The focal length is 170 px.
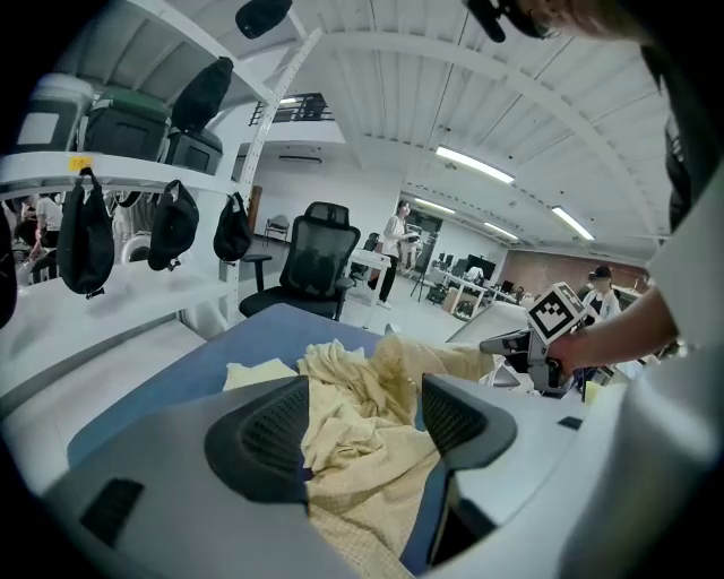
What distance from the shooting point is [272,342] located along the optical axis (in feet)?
1.189

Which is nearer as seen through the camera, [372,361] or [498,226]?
[372,361]

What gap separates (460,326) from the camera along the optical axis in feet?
9.451

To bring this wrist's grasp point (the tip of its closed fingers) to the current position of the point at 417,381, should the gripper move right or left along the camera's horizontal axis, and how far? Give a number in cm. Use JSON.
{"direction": "right", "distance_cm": 8.2}

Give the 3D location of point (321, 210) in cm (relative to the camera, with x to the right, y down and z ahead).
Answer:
(-31.7, -61.6, 118.3)

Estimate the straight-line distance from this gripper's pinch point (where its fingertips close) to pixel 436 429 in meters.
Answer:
0.052

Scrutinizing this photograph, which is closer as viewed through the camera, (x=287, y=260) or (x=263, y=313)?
(x=263, y=313)

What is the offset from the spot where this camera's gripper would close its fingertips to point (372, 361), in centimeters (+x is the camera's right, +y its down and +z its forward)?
(0.7, 6.9, 18.5)

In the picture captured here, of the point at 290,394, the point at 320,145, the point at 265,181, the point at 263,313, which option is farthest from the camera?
the point at 265,181

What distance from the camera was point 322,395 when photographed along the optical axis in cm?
21.2

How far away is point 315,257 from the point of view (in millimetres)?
1220

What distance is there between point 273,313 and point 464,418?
0.522m

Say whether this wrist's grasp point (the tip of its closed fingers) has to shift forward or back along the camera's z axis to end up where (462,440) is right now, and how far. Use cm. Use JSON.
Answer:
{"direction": "back", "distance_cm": 6.0}

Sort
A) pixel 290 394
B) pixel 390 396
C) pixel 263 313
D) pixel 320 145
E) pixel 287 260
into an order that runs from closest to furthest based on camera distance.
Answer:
pixel 290 394, pixel 390 396, pixel 263 313, pixel 287 260, pixel 320 145

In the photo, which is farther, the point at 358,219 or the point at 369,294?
the point at 358,219

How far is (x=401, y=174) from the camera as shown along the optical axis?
3.635 metres

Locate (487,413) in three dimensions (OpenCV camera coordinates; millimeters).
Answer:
(41, 41, 43)

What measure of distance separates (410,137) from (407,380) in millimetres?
3537

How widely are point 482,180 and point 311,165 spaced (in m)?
3.896

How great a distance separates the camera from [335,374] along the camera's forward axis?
279 mm

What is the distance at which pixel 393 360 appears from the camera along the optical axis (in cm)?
27.6

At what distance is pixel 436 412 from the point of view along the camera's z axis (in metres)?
0.071

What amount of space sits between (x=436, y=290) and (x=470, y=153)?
2857mm

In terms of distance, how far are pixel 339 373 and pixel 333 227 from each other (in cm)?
113.5

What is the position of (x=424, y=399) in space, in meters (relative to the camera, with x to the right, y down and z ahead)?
(0.033, 0.059, 0.083)

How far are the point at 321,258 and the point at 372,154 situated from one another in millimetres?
3385

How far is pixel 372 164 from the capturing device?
357.4cm
